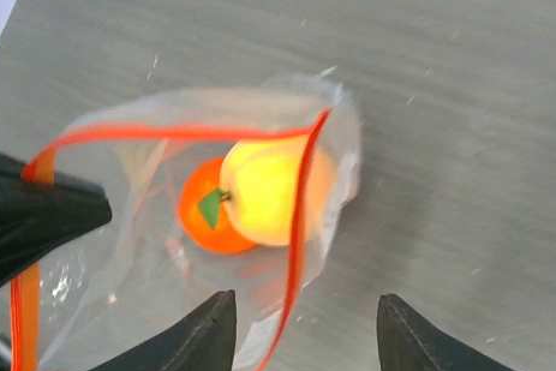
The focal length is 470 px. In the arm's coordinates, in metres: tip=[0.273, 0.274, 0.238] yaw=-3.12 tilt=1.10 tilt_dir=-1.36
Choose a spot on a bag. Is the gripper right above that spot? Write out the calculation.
Bag: pixel (228, 183)
Going straight down, the gripper lands at: (412, 321)
Error right in the picture ≈ -0.096 m
Error up in the picture ≈ 0.086 m
Picture right, in the arm's axes = (cos(yaw), sin(yaw)) = (cos(-3.12), sin(-3.12)) = (-1.000, -0.022)
Picture up, in the arm's axes = (-sin(yaw), cos(yaw)) = (0.022, -1.000)
Move = error right × picture right + error up × picture up = -0.096 × (-1.000, -0.022) + 0.086 × (0.022, -1.000) = (0.098, -0.084) m
Target = tip + move = (0.273, 0.274) + (0.098, -0.084) = (0.371, 0.190) m
Length of the move = √(0.098² + (-0.084)²) = 0.129 m
Lined up (within 0.02 m)? 0.129 ≥ 0.02, so no
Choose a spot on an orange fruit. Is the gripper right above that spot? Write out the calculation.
Orange fruit: pixel (220, 239)
Going straight down, the gripper lands at: (412, 321)
Error right in the picture ≈ -0.134 m
Error up in the picture ≈ 0.062 m
Picture right, in the arm's axes = (cos(yaw), sin(yaw)) = (cos(-3.12), sin(-3.12)) = (-1.000, -0.022)
Picture up, in the arm's axes = (-sin(yaw), cos(yaw)) = (0.022, -1.000)
Move = error right × picture right + error up × picture up = -0.134 × (-1.000, -0.022) + 0.062 × (0.022, -1.000) = (0.135, -0.059) m
Target = tip + move = (0.273, 0.274) + (0.135, -0.059) = (0.408, 0.215) m
Length of the move = √(0.135² + (-0.059)²) = 0.147 m
Lined up (within 0.02 m)? 0.147 ≥ 0.02, so no
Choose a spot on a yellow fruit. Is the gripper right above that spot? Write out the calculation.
Yellow fruit: pixel (261, 171)
Going straight down, the gripper lands at: (412, 321)
Error right in the picture ≈ -0.070 m
Error up in the picture ≈ 0.089 m
Picture right, in the arm's axes = (cos(yaw), sin(yaw)) = (cos(-3.12), sin(-3.12)) = (-1.000, -0.022)
Picture up, in the arm's axes = (-sin(yaw), cos(yaw)) = (0.022, -1.000)
Move = error right × picture right + error up × picture up = -0.070 × (-1.000, -0.022) + 0.089 × (0.022, -1.000) = (0.072, -0.087) m
Target = tip + move = (0.273, 0.274) + (0.072, -0.087) = (0.345, 0.187) m
Length of the move = √(0.072² + (-0.087)²) = 0.113 m
Lined up (within 0.02 m)? 0.113 ≥ 0.02, so no
